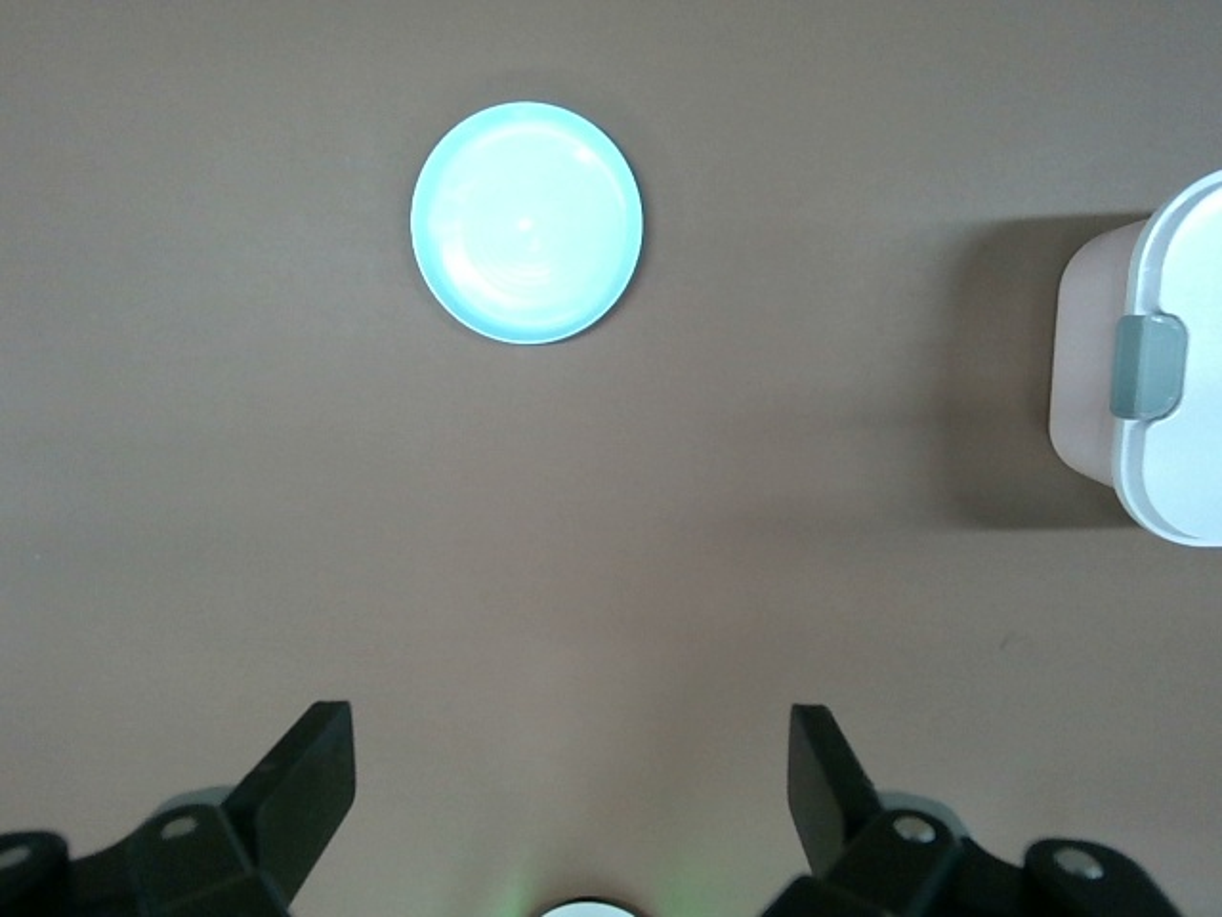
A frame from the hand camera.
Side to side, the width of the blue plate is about 7.3 inches.
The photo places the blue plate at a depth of 23.5 inches.
